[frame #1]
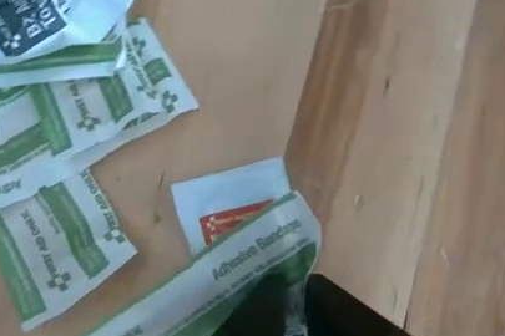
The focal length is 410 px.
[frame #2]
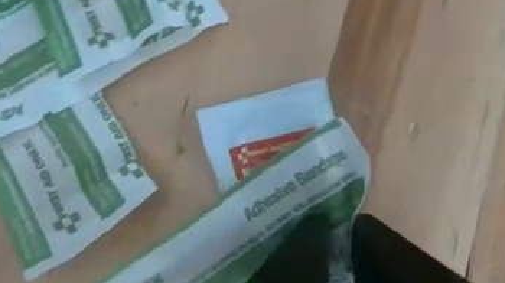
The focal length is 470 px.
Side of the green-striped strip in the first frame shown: left.
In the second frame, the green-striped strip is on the left.
